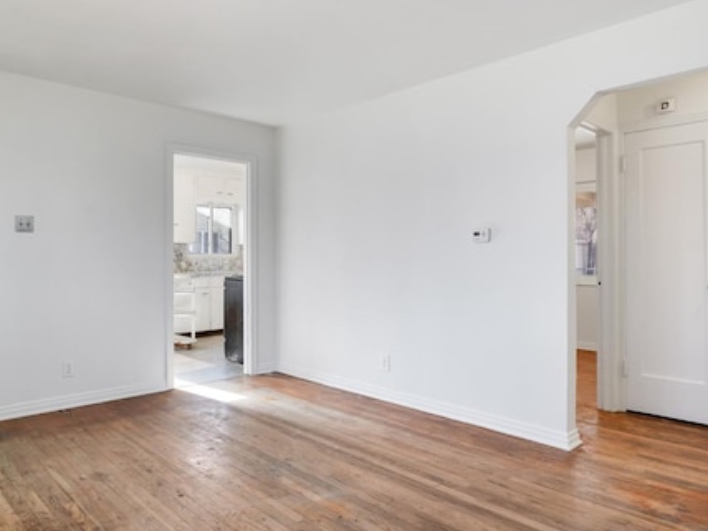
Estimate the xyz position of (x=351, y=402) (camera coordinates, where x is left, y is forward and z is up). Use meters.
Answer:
(0.02, 4.38, -1.10)

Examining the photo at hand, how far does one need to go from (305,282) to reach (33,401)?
2399 millimetres

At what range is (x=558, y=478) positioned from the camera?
289 cm

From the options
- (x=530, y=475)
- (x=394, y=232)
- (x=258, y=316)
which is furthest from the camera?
(x=258, y=316)

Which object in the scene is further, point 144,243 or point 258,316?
point 258,316

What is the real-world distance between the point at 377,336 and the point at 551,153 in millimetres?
2028

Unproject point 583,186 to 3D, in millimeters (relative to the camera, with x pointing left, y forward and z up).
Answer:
(-2770, 6578, 968)

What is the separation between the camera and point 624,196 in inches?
159

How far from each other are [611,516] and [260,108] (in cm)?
389

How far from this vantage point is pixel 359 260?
465 centimetres

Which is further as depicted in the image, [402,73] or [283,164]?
[283,164]

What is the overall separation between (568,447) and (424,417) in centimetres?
103

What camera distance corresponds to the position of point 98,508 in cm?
255

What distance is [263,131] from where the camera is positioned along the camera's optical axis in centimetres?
539

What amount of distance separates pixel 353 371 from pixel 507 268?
179cm

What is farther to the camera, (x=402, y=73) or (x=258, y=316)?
(x=258, y=316)

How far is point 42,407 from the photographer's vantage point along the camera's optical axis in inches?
158

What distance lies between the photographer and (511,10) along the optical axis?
2.83 metres

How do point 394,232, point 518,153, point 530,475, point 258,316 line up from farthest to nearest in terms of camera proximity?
point 258,316
point 394,232
point 518,153
point 530,475

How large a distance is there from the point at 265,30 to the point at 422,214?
1759 mm

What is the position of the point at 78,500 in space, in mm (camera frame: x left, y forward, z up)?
(1335, 2630, -1134)

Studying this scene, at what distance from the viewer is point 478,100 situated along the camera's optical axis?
12.2 ft

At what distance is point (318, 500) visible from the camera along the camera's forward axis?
2.65 metres
